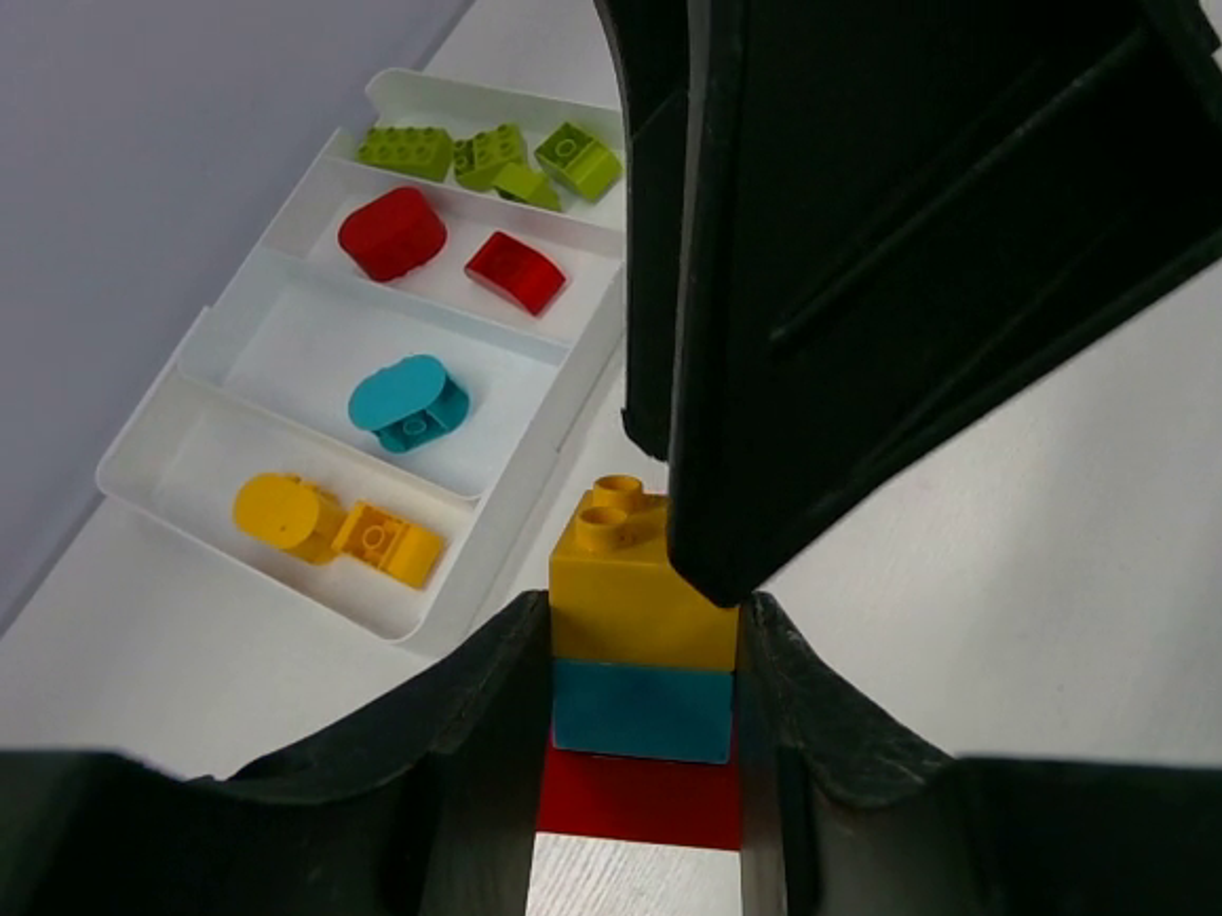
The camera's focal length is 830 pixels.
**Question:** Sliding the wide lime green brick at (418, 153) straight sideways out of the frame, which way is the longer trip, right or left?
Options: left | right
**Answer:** right

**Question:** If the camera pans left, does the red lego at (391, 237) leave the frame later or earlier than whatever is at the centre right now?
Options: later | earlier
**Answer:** later

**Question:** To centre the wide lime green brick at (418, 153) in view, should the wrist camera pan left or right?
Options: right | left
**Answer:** left

